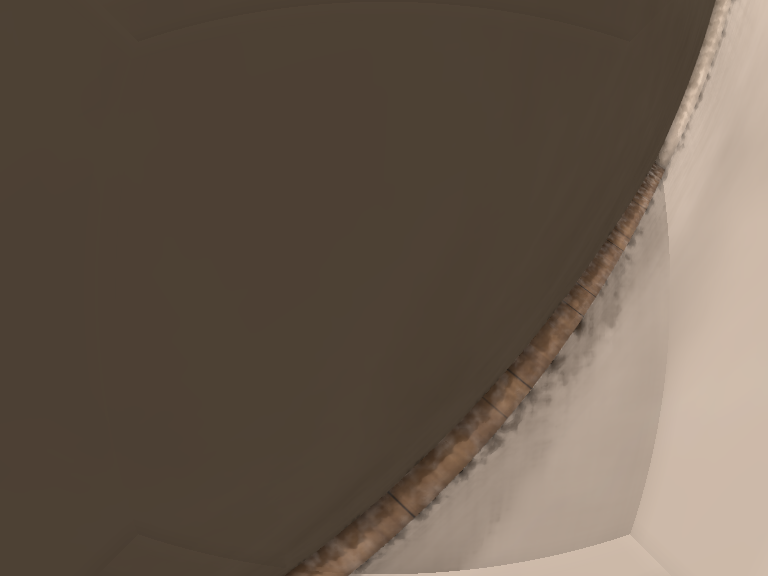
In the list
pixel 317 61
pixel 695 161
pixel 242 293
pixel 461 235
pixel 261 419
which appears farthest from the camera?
pixel 695 161

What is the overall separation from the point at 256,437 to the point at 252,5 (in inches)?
5.96

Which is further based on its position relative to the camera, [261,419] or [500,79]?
[261,419]

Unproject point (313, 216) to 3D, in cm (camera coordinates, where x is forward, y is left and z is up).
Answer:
(9.2, 1.8, 1.8)

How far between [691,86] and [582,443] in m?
2.782

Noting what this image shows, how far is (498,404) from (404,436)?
0.685 metres

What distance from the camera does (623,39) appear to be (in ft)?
0.597

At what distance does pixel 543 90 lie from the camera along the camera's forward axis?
0.462 ft

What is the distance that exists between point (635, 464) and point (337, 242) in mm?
100

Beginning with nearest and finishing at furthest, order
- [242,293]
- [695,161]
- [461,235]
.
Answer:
[242,293], [461,235], [695,161]

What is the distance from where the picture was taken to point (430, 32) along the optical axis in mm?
77

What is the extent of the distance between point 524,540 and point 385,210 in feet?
0.377

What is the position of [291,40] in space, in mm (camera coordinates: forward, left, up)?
(56, 17, 47)

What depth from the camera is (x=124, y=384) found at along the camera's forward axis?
0.241 feet

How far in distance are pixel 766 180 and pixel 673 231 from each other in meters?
0.206

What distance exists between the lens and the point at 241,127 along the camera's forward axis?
0.062 m

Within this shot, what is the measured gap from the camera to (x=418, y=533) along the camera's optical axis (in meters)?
0.381

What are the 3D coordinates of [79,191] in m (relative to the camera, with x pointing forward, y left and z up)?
(0.044, 0.051, 0.016)

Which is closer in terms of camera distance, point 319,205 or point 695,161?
point 319,205

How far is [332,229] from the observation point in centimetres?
10.0

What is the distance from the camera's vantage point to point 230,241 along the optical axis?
7.7 centimetres

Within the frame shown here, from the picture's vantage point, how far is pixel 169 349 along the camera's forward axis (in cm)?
8.0

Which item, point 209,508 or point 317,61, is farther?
point 209,508
